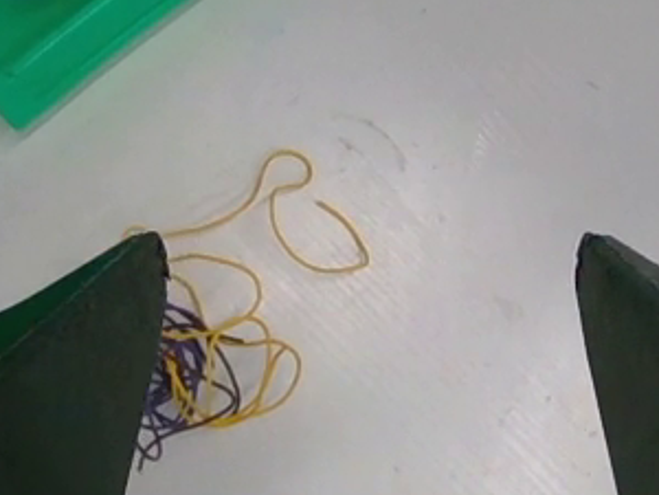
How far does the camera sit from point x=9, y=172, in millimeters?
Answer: 411 mm.
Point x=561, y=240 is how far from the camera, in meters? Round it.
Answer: 0.45 m.
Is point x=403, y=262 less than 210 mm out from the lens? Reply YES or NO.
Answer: NO.
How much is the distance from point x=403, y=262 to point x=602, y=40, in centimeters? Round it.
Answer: 17 cm.
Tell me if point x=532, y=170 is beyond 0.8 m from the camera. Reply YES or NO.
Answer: NO.
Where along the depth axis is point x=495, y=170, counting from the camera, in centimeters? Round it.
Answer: 45 cm.
